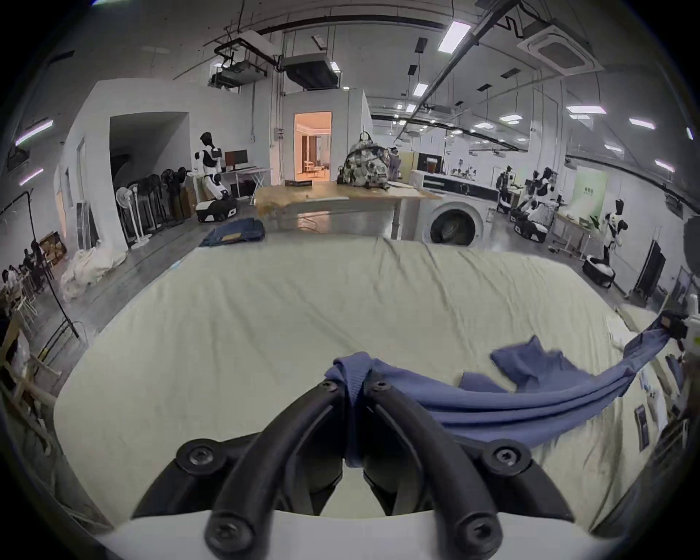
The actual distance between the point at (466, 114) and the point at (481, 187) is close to 740 cm.
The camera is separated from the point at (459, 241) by 141 cm.
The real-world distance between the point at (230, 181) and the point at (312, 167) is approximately 286 cm.
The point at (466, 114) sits 508 cm from the camera.
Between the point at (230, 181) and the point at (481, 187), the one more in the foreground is the point at (481, 187).
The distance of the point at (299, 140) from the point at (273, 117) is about 127 cm.
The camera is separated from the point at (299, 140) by 554 cm.
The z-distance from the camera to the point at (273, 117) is 438 cm.
